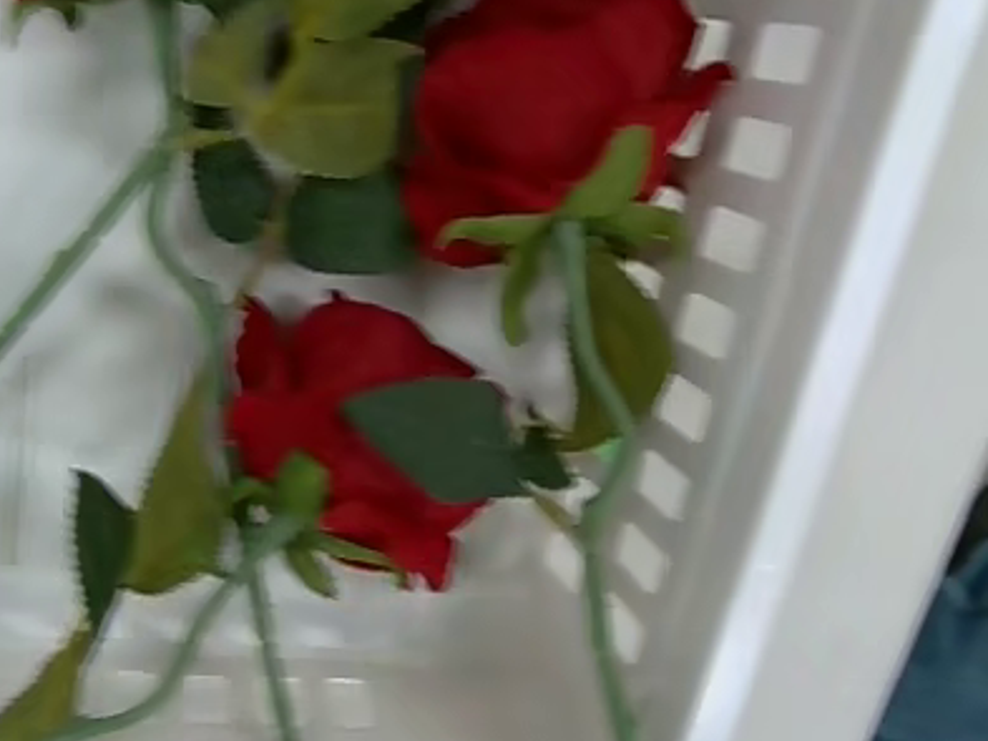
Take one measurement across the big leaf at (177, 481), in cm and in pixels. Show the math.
Real span ≈ 2.0 cm
Endpoints: (148, 477), (220, 489)
Span in pixels = √((220 − 148)² + (489 − 477)²) = 73 px
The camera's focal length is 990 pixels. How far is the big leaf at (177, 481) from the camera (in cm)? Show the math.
Distance = focal length × real span / span in pixels = 990 × 2.0 / 73 = 27.1 cm
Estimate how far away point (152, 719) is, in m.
0.325
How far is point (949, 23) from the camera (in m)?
0.215
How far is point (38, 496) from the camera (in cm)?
32.0
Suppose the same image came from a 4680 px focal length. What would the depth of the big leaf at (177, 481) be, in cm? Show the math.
Distance = focal length × real span / span in pixels = 4680 × 2.0 / 73 = 128.2 cm
